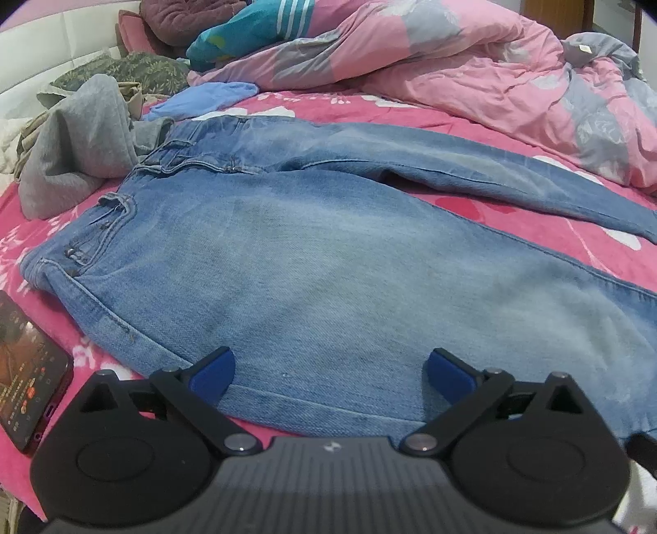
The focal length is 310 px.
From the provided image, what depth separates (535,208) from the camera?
0.941 feet

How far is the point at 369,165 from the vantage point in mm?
263

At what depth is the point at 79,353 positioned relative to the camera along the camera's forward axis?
0.447 ft

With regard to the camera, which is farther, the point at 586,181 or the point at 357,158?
the point at 586,181

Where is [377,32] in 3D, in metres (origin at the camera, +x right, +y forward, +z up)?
(0.095, 0.464, 0.507)

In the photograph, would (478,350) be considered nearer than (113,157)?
Yes

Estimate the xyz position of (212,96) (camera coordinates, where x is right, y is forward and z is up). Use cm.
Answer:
(-23.0, 48.9, 36.5)

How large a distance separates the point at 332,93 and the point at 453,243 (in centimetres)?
54.5

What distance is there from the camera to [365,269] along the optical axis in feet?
0.580

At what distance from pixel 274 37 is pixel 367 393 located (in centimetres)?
75.1

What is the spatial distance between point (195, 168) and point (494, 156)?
391mm

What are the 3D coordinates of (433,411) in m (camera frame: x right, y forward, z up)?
(0.048, 0.130, -0.060)

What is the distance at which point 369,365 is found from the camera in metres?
0.144

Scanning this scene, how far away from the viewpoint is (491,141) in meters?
0.426

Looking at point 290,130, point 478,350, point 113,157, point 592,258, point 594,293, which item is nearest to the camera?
point 478,350

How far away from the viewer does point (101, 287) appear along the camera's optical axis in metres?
0.149

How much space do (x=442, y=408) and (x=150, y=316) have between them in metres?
0.157

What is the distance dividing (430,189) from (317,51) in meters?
0.466

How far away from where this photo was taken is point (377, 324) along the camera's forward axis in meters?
0.157

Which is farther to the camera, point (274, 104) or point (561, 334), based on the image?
point (274, 104)

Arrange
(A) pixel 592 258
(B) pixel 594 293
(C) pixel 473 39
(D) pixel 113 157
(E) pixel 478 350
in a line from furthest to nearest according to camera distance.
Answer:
(C) pixel 473 39 → (D) pixel 113 157 → (A) pixel 592 258 → (B) pixel 594 293 → (E) pixel 478 350

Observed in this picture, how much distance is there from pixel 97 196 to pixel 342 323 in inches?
13.31

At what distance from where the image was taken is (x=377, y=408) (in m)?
0.132
